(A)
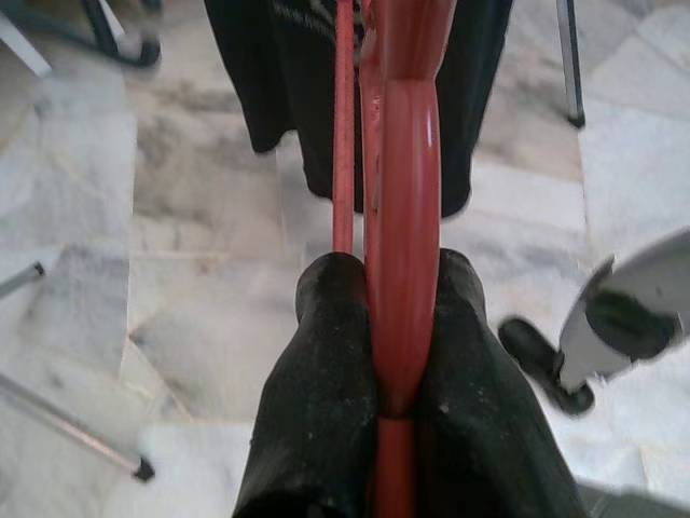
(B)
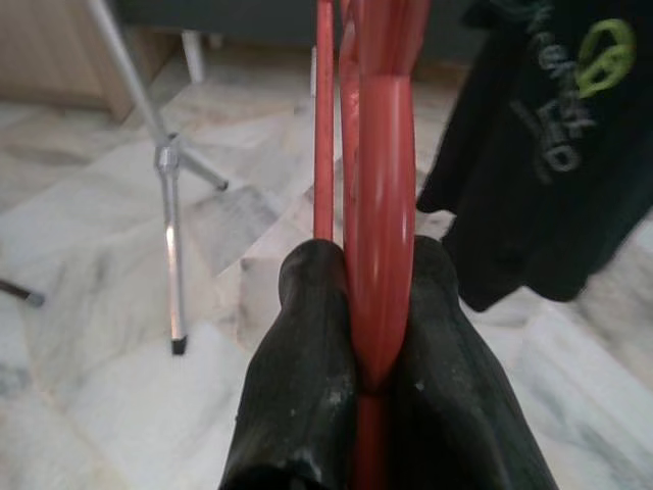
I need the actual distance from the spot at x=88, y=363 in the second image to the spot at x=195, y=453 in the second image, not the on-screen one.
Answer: 267 mm
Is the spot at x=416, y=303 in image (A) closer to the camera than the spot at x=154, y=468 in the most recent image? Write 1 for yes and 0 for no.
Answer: 1
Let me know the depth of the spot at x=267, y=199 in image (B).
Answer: 987 mm
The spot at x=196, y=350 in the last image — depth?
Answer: 772 mm
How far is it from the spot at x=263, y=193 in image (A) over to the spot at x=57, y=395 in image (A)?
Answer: 503 mm
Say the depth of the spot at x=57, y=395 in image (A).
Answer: 724 mm
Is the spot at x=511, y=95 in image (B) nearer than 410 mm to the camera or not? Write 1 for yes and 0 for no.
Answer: 0
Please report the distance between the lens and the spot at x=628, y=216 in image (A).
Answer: 826 mm
